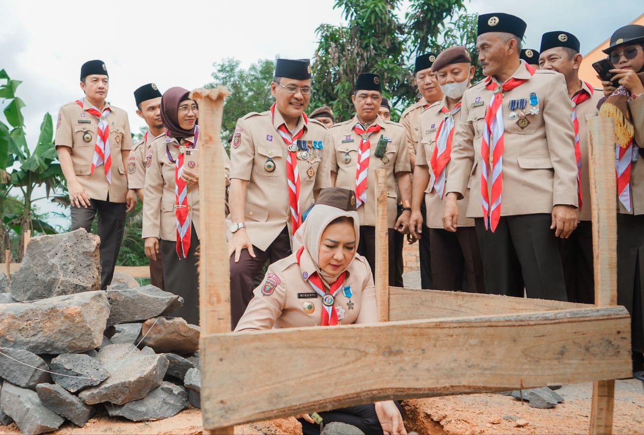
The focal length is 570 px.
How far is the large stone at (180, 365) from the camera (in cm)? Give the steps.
Edges: (168, 366), (193, 366)
Real span ≈ 15.6 cm
Span in pixels = 193 - 168 = 25 px
Depth = focal length × real span / span in pixels = 570 × 15.6 / 25 = 355.7 cm
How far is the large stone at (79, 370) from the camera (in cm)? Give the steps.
Edges: (50, 374), (108, 374)
Real span ≈ 31.0 cm
Span in pixels = 108 - 50 = 58 px
Depth = focal length × real span / span in pixels = 570 × 31.0 / 58 = 304.7 cm
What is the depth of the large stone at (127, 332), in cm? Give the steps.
Edges: (110, 337), (138, 336)
Real span ≈ 17.8 cm
Span in pixels = √((138 - 110)² + (337 - 336)²) = 28 px
Depth = focal length × real span / span in pixels = 570 × 17.8 / 28 = 362.4 cm
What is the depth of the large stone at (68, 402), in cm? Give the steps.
Edges: (36, 385), (89, 419)
Real span ≈ 32.2 cm
Span in pixels = √((89 - 36)² + (419 - 385)²) = 63 px
Depth = focal length × real span / span in pixels = 570 × 32.2 / 63 = 291.3 cm
